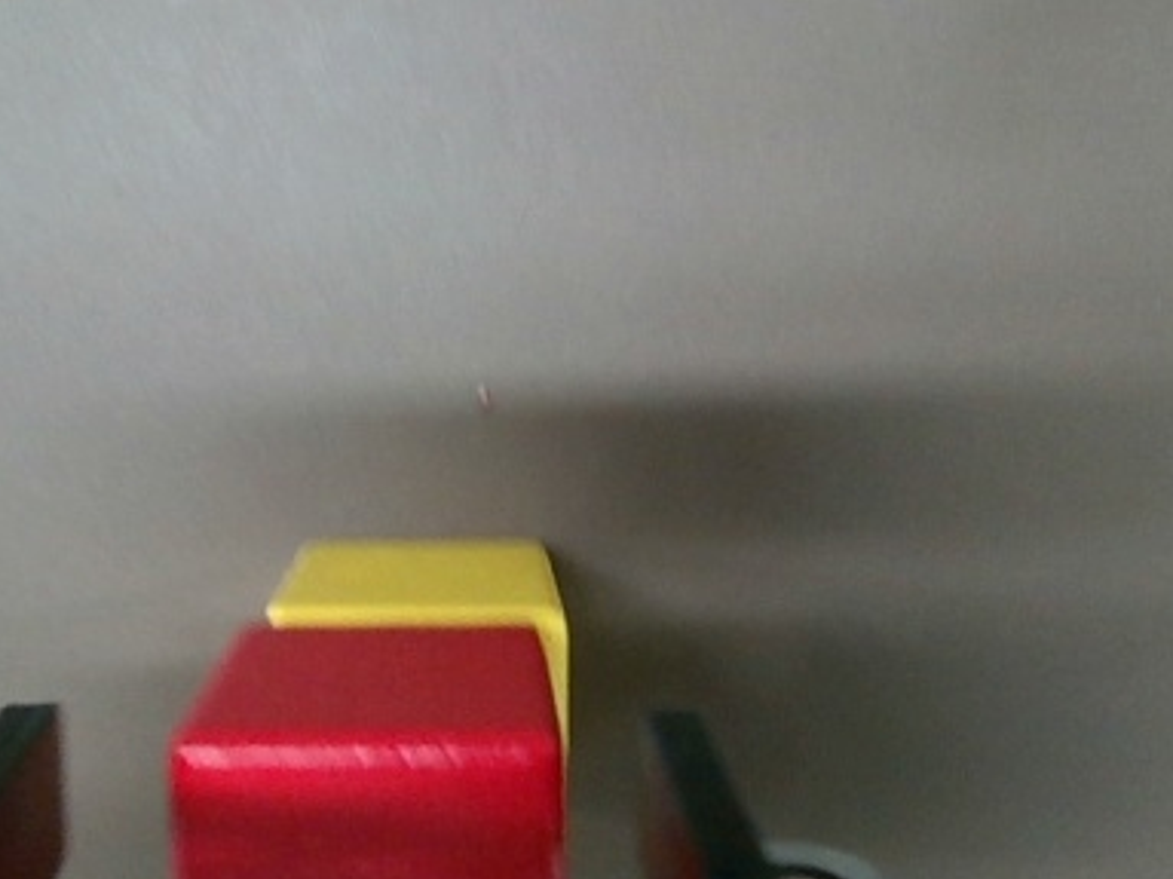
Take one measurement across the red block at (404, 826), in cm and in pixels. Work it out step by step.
Physical size: about 4.9 cm
Endpoints: (176, 826), (561, 826)
Apparent size = 561 - 176 = 385 px
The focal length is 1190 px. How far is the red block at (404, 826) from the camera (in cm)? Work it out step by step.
Depth = focal length * physical size / apparent size = 1190 * 4.9 / 385 = 15.1 cm
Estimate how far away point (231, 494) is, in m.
0.244
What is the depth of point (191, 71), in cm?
23.8
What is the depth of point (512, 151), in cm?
23.8
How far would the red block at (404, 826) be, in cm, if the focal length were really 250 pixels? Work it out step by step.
Depth = focal length * physical size / apparent size = 250 * 4.9 / 385 = 3.2 cm
